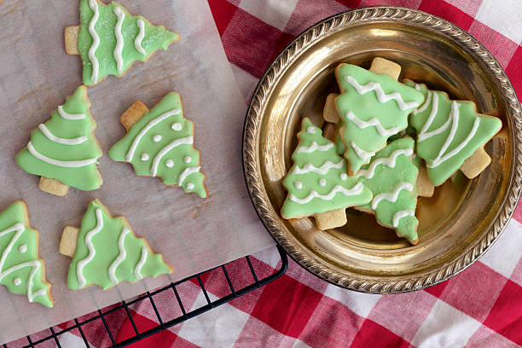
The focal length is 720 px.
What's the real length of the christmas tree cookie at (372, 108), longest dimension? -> 8.9 cm
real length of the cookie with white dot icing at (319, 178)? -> 8.6 cm
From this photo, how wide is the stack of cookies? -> 17.1 cm
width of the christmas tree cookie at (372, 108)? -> 5.6 cm
